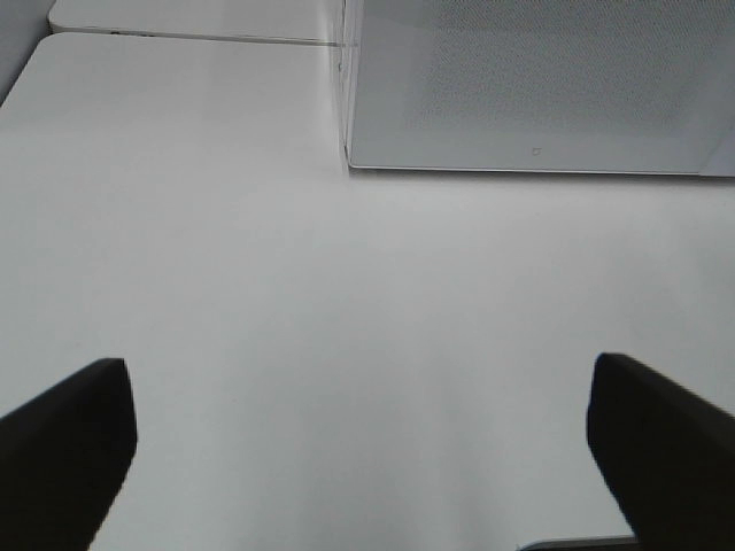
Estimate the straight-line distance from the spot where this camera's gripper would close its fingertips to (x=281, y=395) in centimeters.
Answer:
27.8

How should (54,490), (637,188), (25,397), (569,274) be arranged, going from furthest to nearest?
(637,188), (569,274), (25,397), (54,490)

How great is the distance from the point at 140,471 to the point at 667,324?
388 mm

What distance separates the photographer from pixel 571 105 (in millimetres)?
467

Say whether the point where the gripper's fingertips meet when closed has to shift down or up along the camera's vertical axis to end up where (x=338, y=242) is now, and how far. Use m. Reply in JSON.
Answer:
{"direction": "up", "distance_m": 0.038}

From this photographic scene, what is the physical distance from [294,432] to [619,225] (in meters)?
0.335

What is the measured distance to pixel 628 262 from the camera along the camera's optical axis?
1.572 feet

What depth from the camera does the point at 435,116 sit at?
46.9cm

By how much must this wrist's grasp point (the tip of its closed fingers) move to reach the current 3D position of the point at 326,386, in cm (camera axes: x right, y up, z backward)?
(-2.6, -6.2, -27.0)

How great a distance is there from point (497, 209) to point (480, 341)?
0.142 m

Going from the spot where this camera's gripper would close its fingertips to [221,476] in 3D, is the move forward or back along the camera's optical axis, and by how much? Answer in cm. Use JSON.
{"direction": "forward", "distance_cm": 22.7}

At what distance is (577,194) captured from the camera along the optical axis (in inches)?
20.83

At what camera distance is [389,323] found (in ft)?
1.402

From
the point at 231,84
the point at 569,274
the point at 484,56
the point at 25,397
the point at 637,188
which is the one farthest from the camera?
the point at 231,84

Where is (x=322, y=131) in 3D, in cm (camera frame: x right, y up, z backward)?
(-4.3, 12.0, -57.2)

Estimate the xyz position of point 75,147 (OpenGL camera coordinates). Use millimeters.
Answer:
(-271, 96, -535)

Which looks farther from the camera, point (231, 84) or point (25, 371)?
point (231, 84)

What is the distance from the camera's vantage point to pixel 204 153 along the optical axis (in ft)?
1.773

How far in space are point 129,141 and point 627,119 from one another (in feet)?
1.478

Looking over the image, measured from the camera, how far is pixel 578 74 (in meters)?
0.445

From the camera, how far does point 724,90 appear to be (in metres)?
0.464

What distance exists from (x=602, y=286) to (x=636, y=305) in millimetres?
29

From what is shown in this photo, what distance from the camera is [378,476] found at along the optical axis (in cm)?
35.3

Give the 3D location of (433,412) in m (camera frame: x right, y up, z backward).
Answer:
(0.046, -0.109, -0.382)

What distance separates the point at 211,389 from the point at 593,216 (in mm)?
356

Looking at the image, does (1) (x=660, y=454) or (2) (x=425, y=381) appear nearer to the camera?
(1) (x=660, y=454)

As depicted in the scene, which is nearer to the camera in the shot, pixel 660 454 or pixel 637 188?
pixel 660 454
